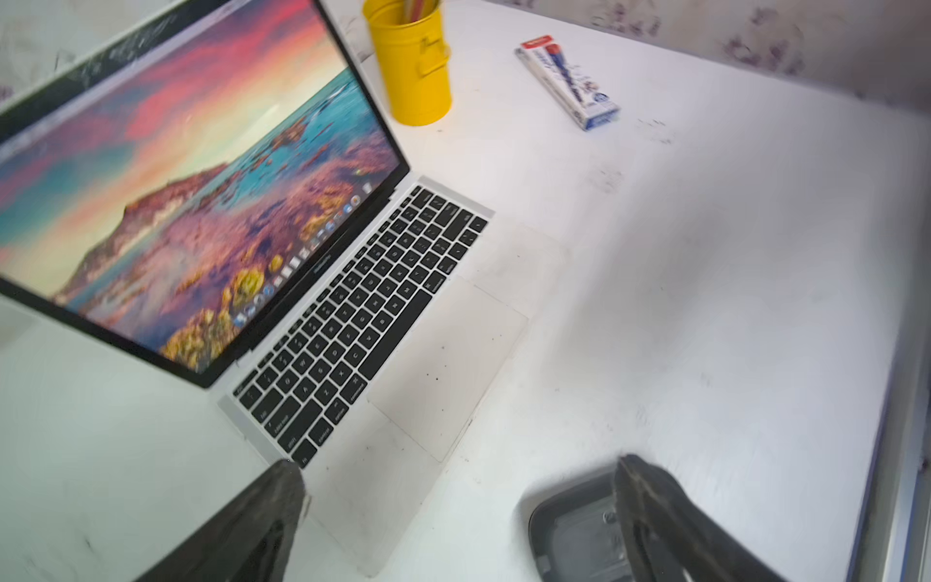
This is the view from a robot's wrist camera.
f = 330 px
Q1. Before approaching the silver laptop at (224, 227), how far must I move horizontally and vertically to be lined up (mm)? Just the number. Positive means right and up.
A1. (-196, 7)

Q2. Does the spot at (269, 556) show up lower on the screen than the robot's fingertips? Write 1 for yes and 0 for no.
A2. 1

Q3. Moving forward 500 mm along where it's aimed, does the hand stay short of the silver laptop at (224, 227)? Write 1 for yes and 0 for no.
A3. 0

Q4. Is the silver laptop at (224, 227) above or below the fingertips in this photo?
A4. above

